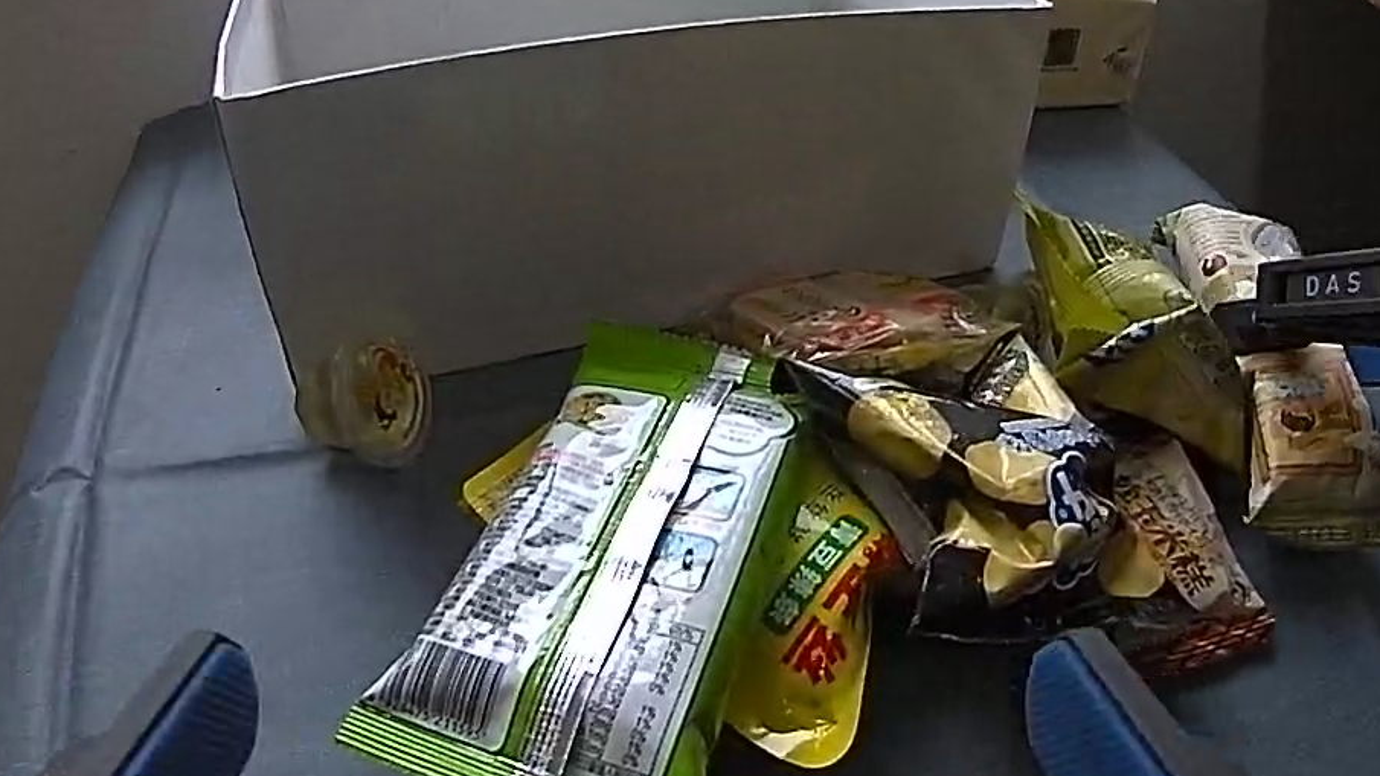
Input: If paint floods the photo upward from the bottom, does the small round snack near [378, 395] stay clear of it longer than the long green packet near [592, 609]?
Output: Yes
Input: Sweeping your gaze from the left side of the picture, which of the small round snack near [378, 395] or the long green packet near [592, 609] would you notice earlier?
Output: The small round snack
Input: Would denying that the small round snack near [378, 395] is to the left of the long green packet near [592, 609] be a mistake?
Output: Yes
